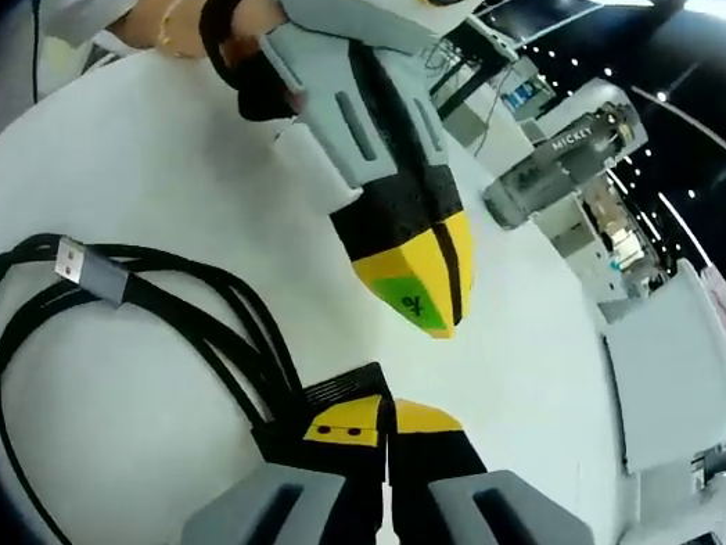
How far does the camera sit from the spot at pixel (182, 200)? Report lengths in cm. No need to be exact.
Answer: 12
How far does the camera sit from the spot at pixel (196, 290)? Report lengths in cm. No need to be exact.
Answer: 11
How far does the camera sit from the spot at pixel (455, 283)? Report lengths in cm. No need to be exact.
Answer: 12
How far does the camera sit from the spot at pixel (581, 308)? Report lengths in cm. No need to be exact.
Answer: 46
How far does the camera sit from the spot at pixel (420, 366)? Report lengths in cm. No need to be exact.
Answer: 16
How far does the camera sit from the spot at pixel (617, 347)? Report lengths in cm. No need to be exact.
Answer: 45
